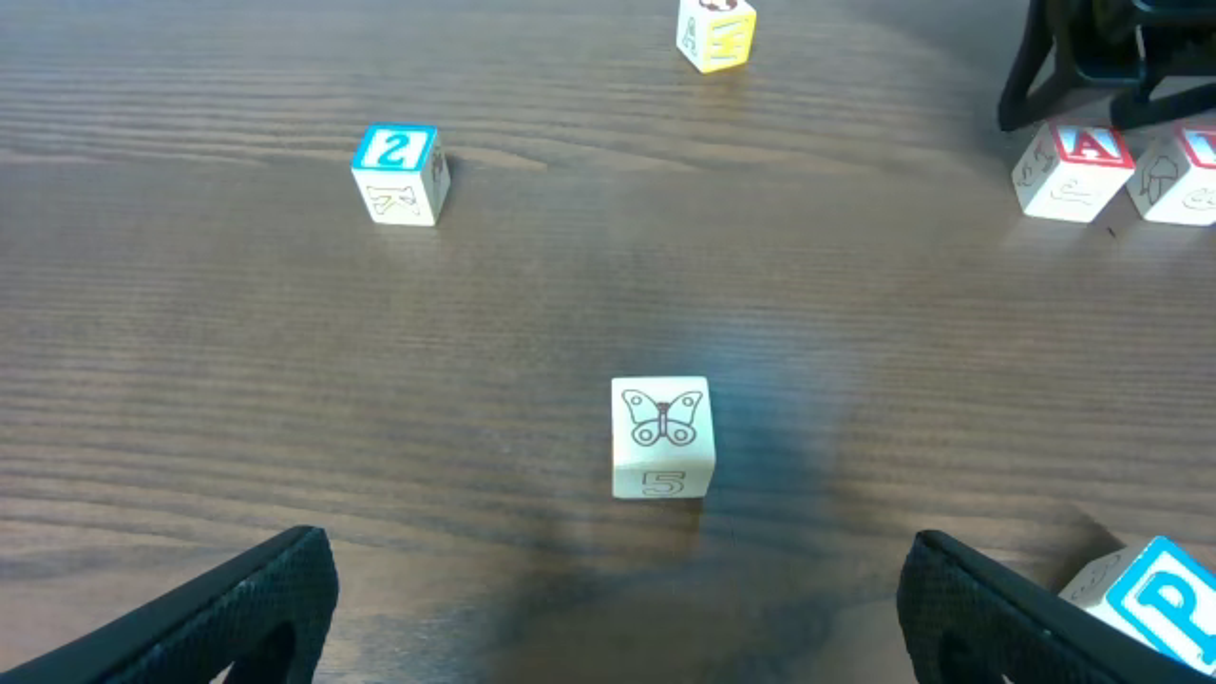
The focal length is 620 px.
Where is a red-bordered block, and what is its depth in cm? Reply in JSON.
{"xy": [1184, 171], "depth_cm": 25.4}
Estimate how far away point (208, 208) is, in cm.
28.1
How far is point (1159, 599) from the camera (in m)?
0.156
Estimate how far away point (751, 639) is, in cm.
18.0
